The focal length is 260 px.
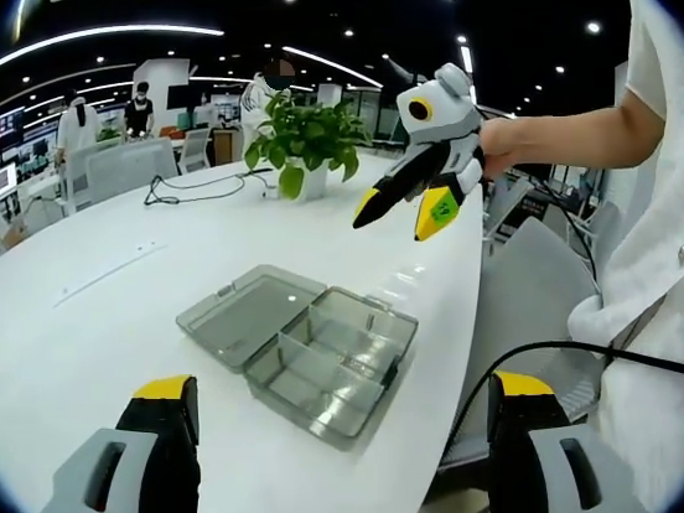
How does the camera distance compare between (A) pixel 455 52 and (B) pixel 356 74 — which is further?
(B) pixel 356 74

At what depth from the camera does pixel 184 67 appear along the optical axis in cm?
349.5

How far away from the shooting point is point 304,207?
686 mm

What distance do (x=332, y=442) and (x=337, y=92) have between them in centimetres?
606.9

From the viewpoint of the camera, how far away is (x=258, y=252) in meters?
0.46

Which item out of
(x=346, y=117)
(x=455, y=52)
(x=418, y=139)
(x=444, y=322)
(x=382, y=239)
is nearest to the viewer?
(x=418, y=139)

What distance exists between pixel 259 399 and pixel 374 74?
5.87 metres

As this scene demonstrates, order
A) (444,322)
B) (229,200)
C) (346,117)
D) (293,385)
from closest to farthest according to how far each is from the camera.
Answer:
1. (293,385)
2. (444,322)
3. (346,117)
4. (229,200)

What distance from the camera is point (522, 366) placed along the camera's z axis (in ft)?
0.67

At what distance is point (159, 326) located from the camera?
0.888ft

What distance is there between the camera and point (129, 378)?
0.633 feet

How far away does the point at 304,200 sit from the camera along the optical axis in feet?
2.36

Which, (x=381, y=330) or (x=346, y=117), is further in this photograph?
(x=346, y=117)

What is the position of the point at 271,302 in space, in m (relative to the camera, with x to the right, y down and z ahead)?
(-0.087, 0.057, 0.313)

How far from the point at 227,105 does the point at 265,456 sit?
5859 mm

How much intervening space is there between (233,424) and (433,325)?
0.28m

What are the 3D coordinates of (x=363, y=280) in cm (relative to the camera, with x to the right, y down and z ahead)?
(3.5, 3.9, 41.8)

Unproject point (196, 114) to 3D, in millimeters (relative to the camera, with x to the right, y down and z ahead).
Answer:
(-2077, -2056, 2919)

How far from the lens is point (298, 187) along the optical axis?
0.67 meters

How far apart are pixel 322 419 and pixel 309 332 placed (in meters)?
0.11

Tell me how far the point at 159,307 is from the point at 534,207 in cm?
299.5

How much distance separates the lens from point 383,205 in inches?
10.53

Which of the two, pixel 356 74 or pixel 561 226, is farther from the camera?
pixel 356 74
